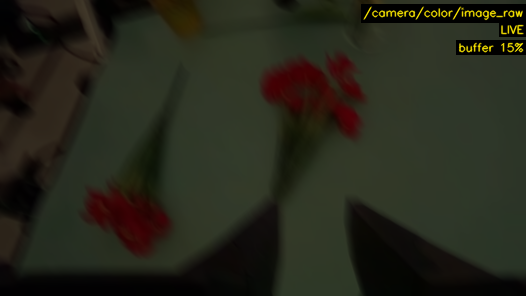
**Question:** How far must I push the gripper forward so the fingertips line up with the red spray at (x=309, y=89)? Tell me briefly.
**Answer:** 26.9 centimeters in the pointing direction.

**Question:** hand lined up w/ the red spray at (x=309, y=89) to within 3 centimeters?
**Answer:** yes

